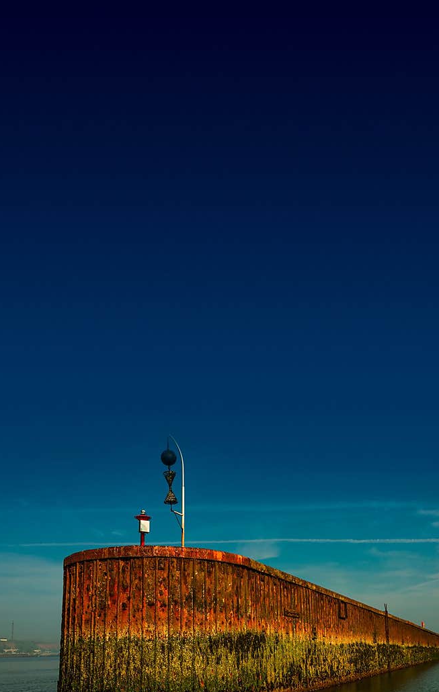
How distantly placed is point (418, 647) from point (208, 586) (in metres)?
59.7

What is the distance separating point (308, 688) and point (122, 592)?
1341 cm

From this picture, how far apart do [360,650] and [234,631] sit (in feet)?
81.8

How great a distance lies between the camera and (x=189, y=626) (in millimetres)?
17969

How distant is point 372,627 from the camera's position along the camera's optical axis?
46.0 metres

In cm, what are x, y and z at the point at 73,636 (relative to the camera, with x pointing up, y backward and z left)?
(-837, -1881, 413)

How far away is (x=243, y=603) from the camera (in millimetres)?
20199

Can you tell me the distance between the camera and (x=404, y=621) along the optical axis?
61.4 m

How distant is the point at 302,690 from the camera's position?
2605 cm

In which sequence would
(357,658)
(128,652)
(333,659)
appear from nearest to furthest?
1. (128,652)
2. (333,659)
3. (357,658)

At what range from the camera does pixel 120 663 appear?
57.4 feet

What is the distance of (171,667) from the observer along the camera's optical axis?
17604mm

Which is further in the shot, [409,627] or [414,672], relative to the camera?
[409,627]

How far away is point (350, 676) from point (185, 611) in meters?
23.0

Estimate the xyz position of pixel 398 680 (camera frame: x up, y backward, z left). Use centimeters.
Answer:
(-2072, -3989, -1094)

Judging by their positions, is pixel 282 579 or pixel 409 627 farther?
pixel 409 627

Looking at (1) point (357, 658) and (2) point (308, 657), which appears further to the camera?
(1) point (357, 658)

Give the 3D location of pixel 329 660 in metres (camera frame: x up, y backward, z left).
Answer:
(-15.49, -31.82, -5.33)

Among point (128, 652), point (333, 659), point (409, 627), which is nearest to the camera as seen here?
point (128, 652)

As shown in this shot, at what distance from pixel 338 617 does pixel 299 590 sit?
882 centimetres

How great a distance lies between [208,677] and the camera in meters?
18.2

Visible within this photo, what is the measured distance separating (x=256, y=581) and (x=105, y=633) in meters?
5.76

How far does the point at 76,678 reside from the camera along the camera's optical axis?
1831 centimetres
